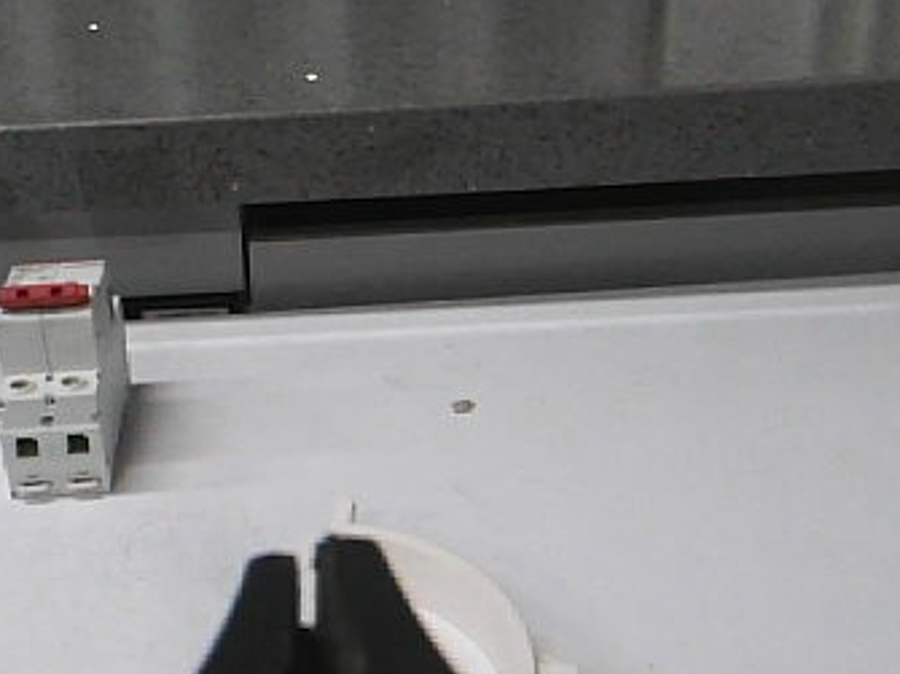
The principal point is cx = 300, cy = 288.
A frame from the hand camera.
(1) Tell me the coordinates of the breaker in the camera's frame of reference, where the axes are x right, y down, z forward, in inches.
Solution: (-3.3, 0.4, 17.7)
